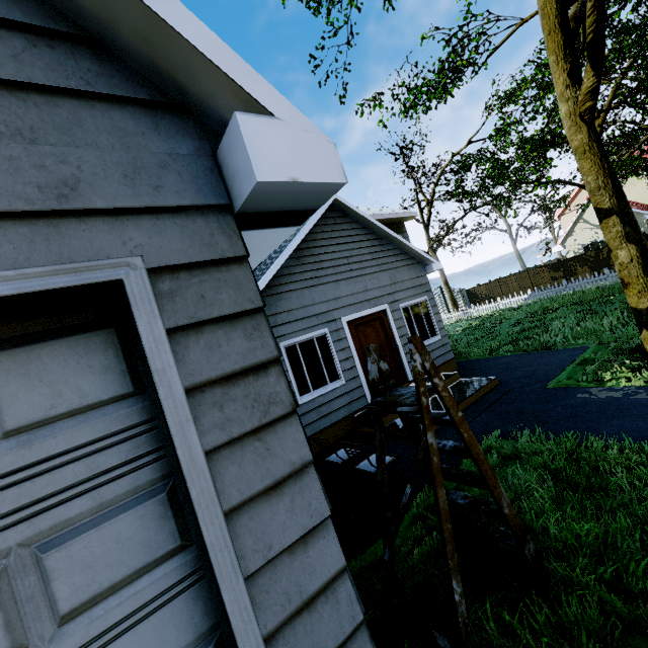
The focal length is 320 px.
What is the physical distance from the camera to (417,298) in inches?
388

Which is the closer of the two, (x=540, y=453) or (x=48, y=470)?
(x=48, y=470)

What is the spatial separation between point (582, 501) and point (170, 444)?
13.7 feet

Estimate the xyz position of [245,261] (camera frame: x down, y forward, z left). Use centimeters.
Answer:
(-29, 151, 37)

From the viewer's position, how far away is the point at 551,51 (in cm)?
607

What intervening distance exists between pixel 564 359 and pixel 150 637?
9.41m

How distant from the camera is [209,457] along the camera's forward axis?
4.15ft

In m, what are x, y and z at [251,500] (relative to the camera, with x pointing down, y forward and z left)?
(0.72, 1.32, 0.30)

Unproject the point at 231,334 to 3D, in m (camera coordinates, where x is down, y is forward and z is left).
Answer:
(0.05, 1.40, 0.40)

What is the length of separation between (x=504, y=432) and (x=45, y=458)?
232 inches

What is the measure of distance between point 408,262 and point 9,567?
32.8ft

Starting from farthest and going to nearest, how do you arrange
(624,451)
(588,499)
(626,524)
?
(624,451) → (588,499) → (626,524)

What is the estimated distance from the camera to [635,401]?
16.5ft

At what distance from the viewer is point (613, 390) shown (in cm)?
560

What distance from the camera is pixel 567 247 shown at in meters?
31.3

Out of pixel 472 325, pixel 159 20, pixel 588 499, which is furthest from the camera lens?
pixel 472 325

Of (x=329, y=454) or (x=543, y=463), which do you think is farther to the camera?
(x=329, y=454)

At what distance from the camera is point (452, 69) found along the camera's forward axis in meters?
9.84

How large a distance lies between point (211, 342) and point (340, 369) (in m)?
6.57

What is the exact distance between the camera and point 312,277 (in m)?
7.90

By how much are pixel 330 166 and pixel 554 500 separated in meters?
4.10

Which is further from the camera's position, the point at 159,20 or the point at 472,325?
the point at 472,325

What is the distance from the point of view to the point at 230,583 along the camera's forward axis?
3.95ft
